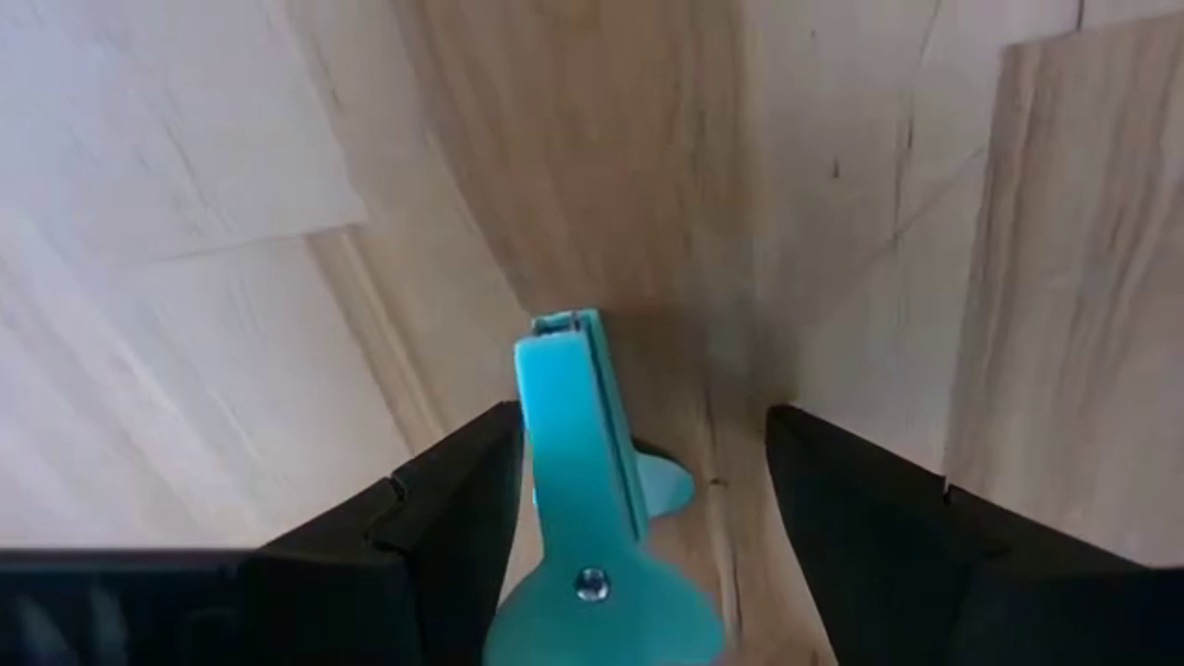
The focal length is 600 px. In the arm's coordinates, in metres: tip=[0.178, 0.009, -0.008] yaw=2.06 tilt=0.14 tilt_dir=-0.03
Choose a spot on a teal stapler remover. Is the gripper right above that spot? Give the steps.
Teal stapler remover: pixel (589, 500)
Going straight down, the gripper lands at: (651, 442)
Gap right in the picture ≈ -0.010 m
Gap up in the picture ≈ 0.007 m (measured in the arm's xy plane; from this camera angle, the point appears below the landing spot)
Picture right, in the arm's axes = (cos(yaw), sin(yaw)) = (cos(2.06), sin(2.06)) = (-0.470, 0.883)
Picture up, in the arm's axes = (-sin(yaw), cos(yaw)) = (-0.883, -0.470)
Move = gap right × picture right + gap up × picture up = -0.010 × (-0.470, 0.883) + 0.007 × (-0.883, -0.470) = (-0.001, -0.012) m
Goal = tip + move = (0.178, 0.009) + (-0.001, -0.012) = (0.177, -0.003) m
Length of the move = √((-0.001)² + (-0.012)²) = 0.012 m
Lined up (within 0.02 m)? 0.012 < 0.02, so yes
